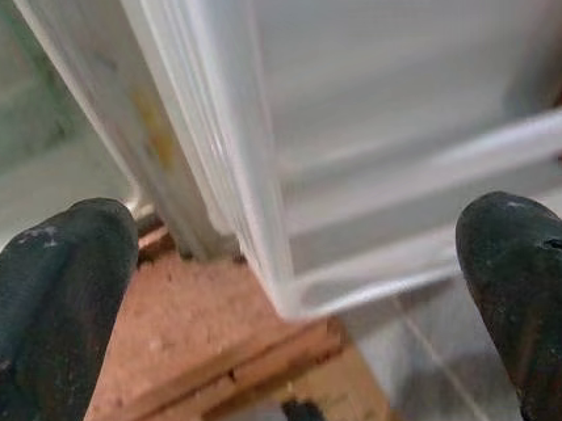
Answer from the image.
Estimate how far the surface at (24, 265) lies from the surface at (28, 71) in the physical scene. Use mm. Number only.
349
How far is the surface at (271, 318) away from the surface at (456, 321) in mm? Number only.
298
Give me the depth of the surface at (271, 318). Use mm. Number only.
377
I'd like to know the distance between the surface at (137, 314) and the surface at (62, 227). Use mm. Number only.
316
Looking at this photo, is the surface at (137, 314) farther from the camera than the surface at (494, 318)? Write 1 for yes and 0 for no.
1
